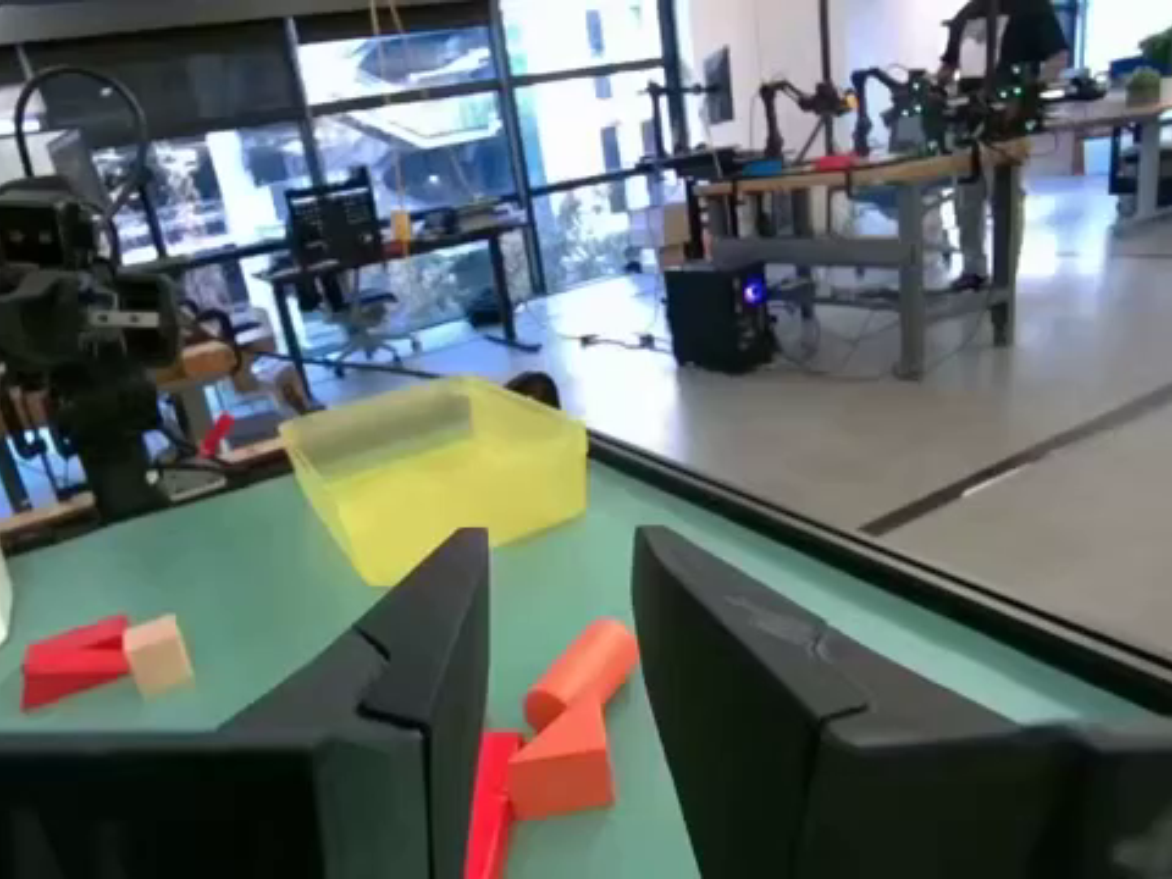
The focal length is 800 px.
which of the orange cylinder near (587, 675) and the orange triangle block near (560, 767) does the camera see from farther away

orange cylinder

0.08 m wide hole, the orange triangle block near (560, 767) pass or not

Yes.

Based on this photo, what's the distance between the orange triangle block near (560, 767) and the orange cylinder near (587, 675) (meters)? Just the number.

0.055

